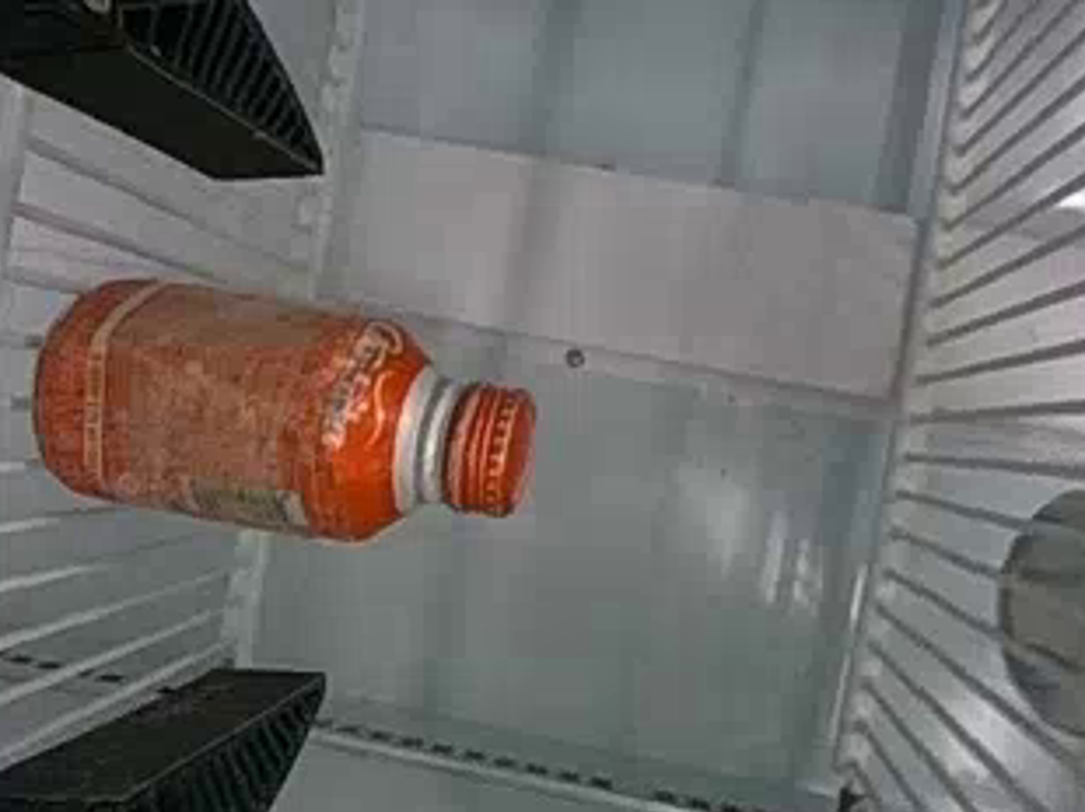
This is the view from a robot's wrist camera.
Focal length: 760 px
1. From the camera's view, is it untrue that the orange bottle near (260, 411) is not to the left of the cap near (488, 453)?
Yes.
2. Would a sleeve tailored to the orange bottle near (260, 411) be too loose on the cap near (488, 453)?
Yes.
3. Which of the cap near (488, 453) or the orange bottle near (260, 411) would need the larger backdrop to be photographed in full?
The orange bottle.
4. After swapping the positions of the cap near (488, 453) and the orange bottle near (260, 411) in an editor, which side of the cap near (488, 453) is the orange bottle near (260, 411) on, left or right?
Right.
